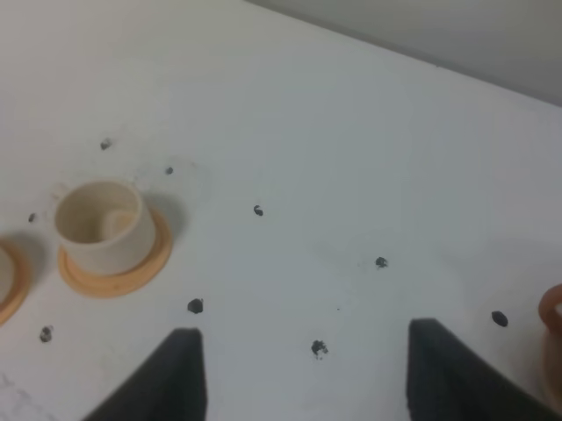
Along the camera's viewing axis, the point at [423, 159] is 40 cm out.
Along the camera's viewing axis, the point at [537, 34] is 43 cm out.
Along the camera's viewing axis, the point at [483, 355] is 31 cm out.
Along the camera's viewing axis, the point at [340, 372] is 31 cm out.
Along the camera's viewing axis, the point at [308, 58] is 47 cm out.
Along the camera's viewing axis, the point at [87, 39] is 49 cm out.
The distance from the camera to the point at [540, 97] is 47 cm.
